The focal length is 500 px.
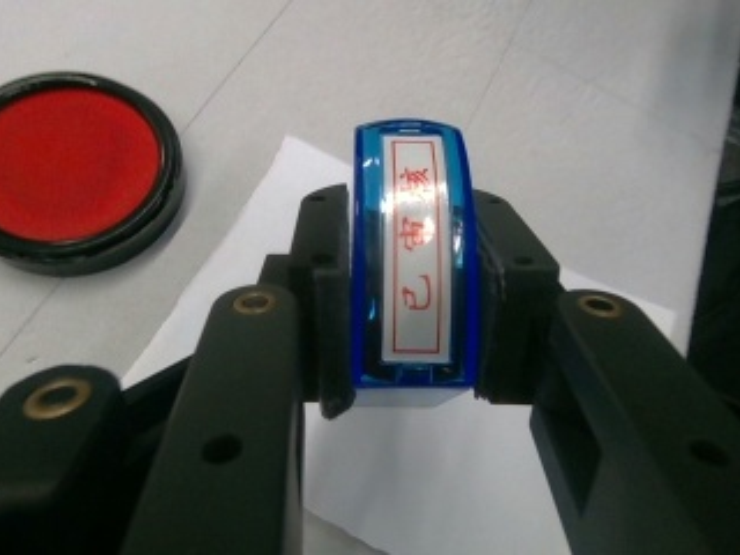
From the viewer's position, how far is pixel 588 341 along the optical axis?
7.2cm

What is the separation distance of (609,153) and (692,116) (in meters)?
0.06

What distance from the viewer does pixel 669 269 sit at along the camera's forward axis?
195mm

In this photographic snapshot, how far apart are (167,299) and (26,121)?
73 mm

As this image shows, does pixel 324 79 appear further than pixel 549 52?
No

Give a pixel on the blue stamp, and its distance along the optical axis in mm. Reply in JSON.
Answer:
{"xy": [412, 271], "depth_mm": 95}

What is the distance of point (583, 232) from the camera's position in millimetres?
194

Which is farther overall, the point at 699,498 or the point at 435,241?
the point at 435,241

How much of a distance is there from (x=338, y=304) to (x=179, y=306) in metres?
0.08

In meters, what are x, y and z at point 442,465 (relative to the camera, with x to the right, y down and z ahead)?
(0.022, 0.056, 0.149)

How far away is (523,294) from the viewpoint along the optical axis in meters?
0.09

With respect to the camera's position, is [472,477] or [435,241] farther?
[472,477]

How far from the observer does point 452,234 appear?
96mm

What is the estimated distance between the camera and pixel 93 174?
6.03 inches

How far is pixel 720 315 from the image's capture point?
0.814ft

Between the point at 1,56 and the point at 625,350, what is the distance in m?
0.22

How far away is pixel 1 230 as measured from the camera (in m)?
0.14

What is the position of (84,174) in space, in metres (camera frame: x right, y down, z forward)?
(-0.088, -0.032, 0.153)
